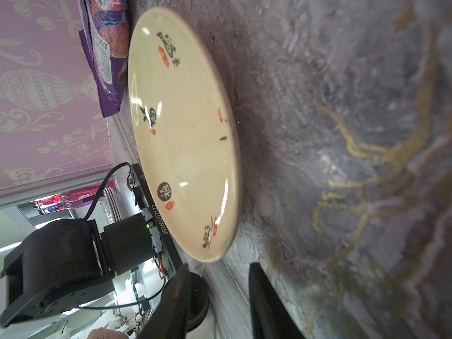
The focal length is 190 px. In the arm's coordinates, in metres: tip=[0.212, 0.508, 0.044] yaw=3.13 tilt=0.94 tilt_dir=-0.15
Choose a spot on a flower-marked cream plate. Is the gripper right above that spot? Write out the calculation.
Flower-marked cream plate: pixel (184, 125)
Where the gripper would land: (253, 248)
Offset right in the image ≈ -0.067 m
Offset up in the image ≈ 0.057 m
Image right, in the arm's axes = (cos(yaw), sin(yaw)) = (cos(3.13), sin(3.13)) = (-1.000, 0.012)
Image up, in the arm's axes = (-sin(yaw), cos(yaw)) = (-0.012, -1.000)
Move = offset right × image right + offset up × image up = -0.067 × (-1.000, 0.012) + 0.057 × (-0.012, -1.000) = (0.066, -0.058) m
Target = tip + move = (0.212, 0.508) + (0.066, -0.058) = (0.278, 0.450) m
Length of the move = √(0.066² + (-0.058)²) = 0.088 m
Lined up (within 0.02 m)? 0.088 ≥ 0.02, so no
